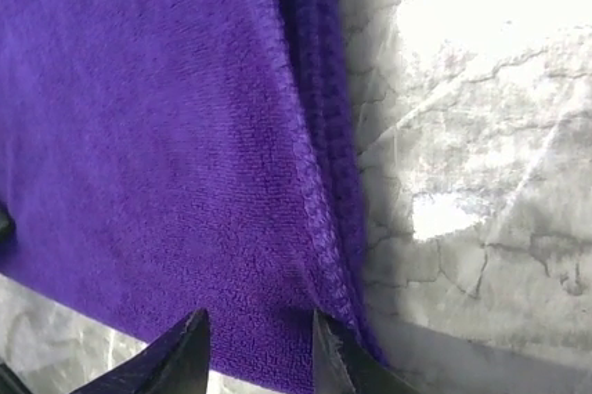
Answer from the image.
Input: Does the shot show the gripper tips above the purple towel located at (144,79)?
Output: No.
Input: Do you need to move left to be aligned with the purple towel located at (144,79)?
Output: yes
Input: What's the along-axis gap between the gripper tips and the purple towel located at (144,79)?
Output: Ignoring sideways offset, the purple towel located at (144,79) is ahead of the fingertips along the approach axis by 0.072 m.
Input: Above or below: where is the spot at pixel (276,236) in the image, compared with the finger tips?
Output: In the image, the spot at pixel (276,236) is above the finger tips.
